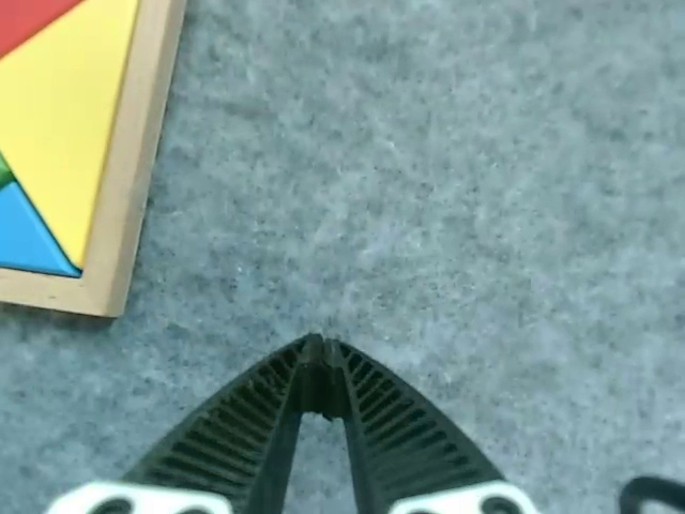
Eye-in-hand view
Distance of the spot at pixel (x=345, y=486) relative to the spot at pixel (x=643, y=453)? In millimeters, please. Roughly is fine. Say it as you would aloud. seventy-eight millimetres
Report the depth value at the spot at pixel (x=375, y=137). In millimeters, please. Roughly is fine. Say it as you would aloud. one hundred forty-two millimetres
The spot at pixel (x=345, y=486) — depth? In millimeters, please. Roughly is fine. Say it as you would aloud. one hundred twenty-eight millimetres
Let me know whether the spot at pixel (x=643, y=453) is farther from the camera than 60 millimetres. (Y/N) Y
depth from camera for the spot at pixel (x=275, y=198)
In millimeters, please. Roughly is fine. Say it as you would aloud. one hundred forty-one millimetres
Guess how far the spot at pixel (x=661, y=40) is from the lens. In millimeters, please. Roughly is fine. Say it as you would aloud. one hundred forty-one millimetres
